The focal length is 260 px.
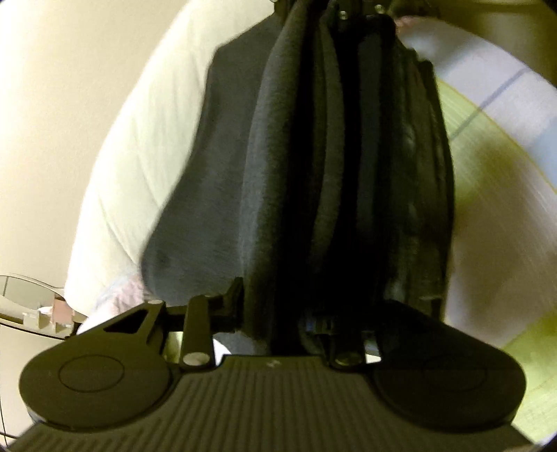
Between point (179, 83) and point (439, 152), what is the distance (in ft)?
1.21

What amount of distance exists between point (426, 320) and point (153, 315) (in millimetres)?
96

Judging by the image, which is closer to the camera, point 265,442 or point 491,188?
point 265,442

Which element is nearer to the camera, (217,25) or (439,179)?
(439,179)

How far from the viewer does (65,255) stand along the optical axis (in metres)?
0.80

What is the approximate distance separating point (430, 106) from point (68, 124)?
73.8 centimetres

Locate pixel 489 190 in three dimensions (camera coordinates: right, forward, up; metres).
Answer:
(0.207, 0.182, 0.035)

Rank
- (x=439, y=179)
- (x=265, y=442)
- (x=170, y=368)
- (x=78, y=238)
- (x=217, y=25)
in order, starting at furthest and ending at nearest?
(x=78, y=238)
(x=217, y=25)
(x=439, y=179)
(x=170, y=368)
(x=265, y=442)

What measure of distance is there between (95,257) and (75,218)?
0.679 ft

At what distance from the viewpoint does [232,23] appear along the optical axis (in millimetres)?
287

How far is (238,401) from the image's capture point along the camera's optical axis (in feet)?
0.16

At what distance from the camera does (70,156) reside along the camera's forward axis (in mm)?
530

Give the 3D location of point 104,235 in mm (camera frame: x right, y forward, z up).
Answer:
(-425, 548, -23)

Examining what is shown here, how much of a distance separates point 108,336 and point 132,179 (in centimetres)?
46.6

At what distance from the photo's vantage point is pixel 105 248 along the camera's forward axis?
576 mm

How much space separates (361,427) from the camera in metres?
0.04

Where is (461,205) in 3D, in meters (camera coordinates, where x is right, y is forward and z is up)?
(0.186, 0.208, 0.020)

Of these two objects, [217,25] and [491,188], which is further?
[217,25]

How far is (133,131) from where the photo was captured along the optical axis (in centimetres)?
39.7

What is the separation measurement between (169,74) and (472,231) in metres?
0.46

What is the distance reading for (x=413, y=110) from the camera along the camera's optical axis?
0.15 meters

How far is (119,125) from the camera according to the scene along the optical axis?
40.2cm

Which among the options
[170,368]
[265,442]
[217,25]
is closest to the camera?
[265,442]
